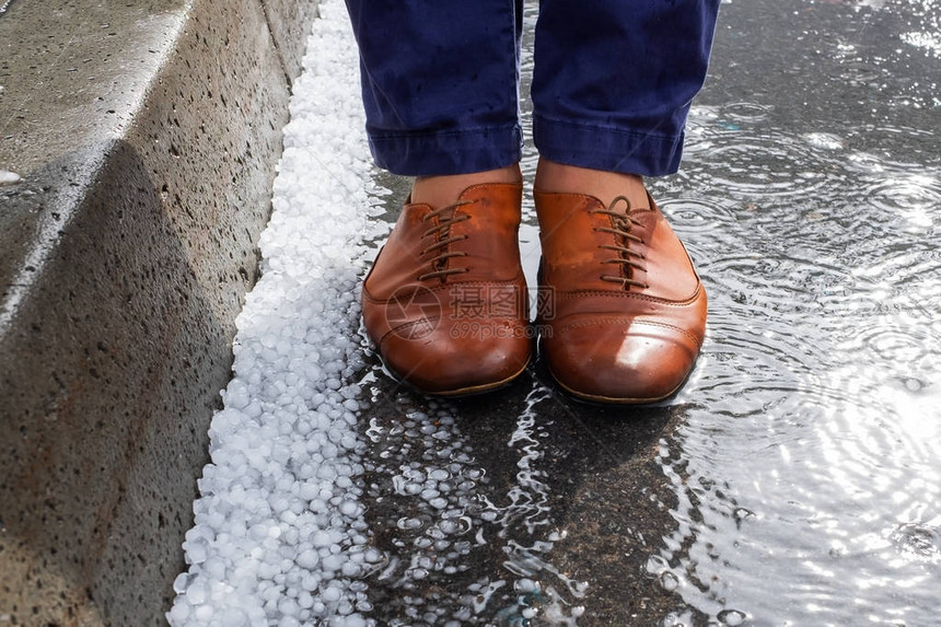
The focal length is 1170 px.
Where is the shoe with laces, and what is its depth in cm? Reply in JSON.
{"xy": [616, 299], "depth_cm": 76.4}
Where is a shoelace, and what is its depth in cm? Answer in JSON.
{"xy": [624, 244], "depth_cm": 78.5}
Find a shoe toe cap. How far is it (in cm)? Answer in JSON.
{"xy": [622, 359], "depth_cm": 73.5}
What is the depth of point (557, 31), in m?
0.76
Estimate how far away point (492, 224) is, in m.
0.79
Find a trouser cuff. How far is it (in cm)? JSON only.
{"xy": [446, 150], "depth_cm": 78.2}
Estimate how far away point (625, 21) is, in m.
0.74
